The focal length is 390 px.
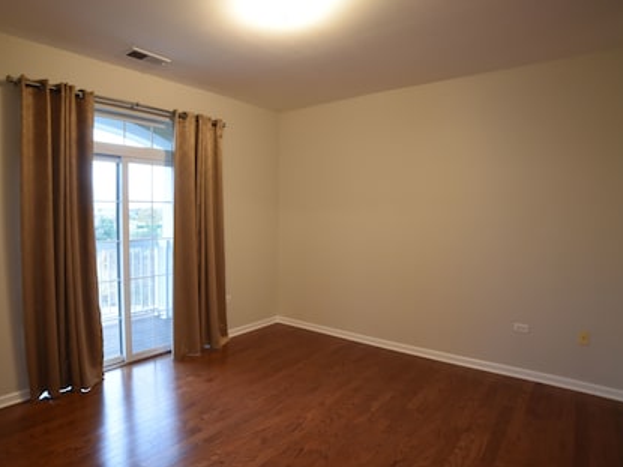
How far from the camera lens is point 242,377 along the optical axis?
3.37 m

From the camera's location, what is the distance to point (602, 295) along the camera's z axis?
3.23 m

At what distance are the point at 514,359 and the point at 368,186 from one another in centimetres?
212

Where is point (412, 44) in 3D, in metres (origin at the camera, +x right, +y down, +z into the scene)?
(0.72, -1.38, 2.96)

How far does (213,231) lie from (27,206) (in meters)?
1.74

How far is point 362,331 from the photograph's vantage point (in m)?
4.45

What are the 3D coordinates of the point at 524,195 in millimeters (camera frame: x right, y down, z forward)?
(1786, -315, 3490)

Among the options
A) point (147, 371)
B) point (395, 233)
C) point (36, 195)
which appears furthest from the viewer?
point (395, 233)

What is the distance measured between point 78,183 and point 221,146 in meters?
1.60

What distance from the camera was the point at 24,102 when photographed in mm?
2642

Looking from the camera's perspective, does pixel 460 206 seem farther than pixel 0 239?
Yes

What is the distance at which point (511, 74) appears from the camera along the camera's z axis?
11.5 feet

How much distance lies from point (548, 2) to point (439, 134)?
1.52 m

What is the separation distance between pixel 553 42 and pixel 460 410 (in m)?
2.73

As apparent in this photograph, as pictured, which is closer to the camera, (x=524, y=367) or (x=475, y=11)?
(x=475, y=11)

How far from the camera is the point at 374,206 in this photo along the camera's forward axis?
430cm

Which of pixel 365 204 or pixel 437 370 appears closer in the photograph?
pixel 437 370

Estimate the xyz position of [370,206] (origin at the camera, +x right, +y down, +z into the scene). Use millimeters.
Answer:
(617, -290, 4341)

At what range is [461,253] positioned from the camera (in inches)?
149

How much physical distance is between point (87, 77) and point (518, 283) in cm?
399

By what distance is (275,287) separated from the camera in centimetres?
512

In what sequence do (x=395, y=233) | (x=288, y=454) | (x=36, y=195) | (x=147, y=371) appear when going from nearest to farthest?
(x=288, y=454) < (x=36, y=195) < (x=147, y=371) < (x=395, y=233)

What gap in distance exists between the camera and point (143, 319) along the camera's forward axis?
12.4 feet
